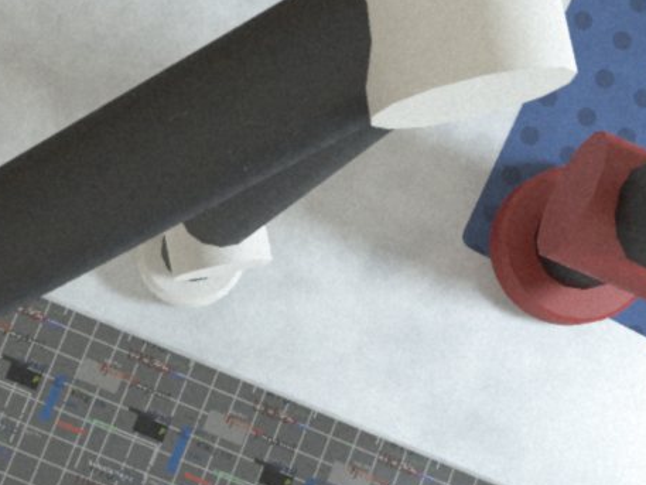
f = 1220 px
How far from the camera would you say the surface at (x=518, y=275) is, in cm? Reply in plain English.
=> Looks like 98.4 cm.
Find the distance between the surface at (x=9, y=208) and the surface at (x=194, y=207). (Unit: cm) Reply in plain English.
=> Roughly 6.5 cm.
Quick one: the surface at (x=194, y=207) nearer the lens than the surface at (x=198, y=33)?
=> yes
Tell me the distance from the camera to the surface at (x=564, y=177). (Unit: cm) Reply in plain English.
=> It's about 92.0 cm away.
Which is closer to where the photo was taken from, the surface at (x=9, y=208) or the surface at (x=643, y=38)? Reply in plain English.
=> The surface at (x=9, y=208), it seems.
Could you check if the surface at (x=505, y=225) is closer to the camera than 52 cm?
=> no
